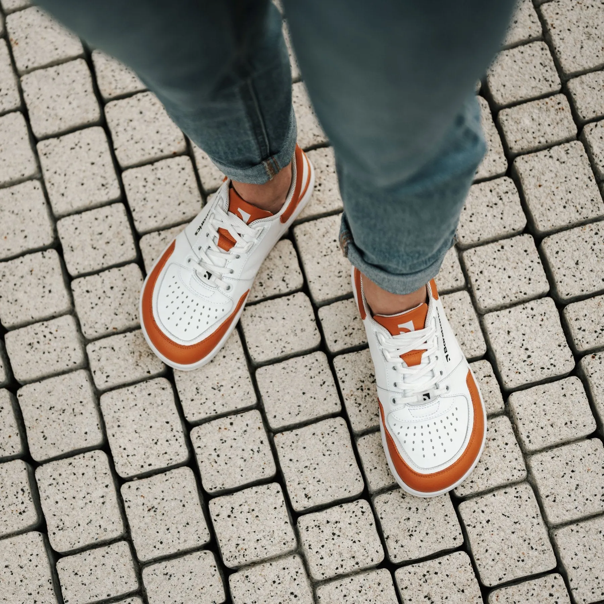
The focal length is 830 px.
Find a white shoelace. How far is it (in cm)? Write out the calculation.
Location: (415, 372)
Edges: (406, 332), (422, 402)
Span in the image = √((422 − 406)² + (402 − 332)²) = 72 px
Physical span ≈ 7.6 cm
Depth = focal length × physical span ÷ span in the image = 830 × 7.6 ÷ 72 = 87.6 cm
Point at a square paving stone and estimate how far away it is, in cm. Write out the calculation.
Location: (507, 534)
Edges: (490, 493), (523, 575)
Span in the image = √((523 − 490)² + (575 − 493)²) = 88 px
Physical span ≈ 9.5 cm
Depth = focal length × physical span ÷ span in the image = 830 × 9.5 ÷ 88 = 89.6 cm
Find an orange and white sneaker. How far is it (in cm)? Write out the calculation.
Location: (424, 396)
Edges: (357, 269), (447, 490)
Span in the image = √((447 − 357)² + (490 − 269)²) = 239 px
Physical span ≈ 25.3 cm
Depth = focal length × physical span ÷ span in the image = 830 × 25.3 ÷ 239 = 87.9 cm
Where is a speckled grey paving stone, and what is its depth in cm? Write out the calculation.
Location: (79, 501)
Edges: (72, 458), (87, 545)
Span in the image = √((87 − 72)² + (545 − 458)²) = 88 px
Physical span ≈ 9.7 cm
Depth = focal length × physical span ÷ span in the image = 830 × 9.7 ÷ 88 = 91.5 cm
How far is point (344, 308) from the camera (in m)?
0.943
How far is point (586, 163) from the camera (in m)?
0.959
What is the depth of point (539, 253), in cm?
94.4
